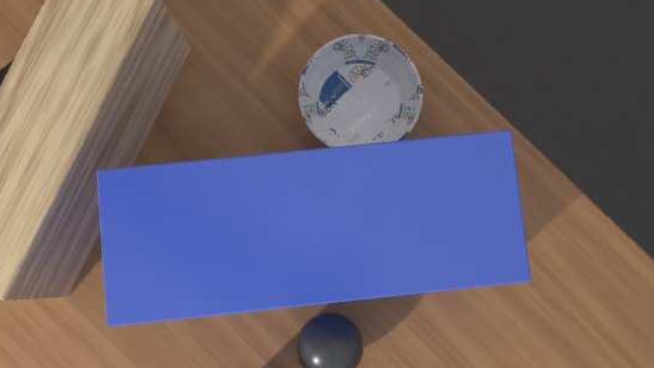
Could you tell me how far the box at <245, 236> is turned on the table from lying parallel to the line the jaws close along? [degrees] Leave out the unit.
5
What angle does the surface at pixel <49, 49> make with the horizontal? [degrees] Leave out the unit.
0
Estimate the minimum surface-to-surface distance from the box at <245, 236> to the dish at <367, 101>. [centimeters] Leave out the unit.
0.9
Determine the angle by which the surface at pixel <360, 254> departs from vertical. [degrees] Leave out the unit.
90
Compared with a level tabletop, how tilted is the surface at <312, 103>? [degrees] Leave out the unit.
59
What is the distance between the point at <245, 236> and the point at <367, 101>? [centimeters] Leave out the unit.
15.9
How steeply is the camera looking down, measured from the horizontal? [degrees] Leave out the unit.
82
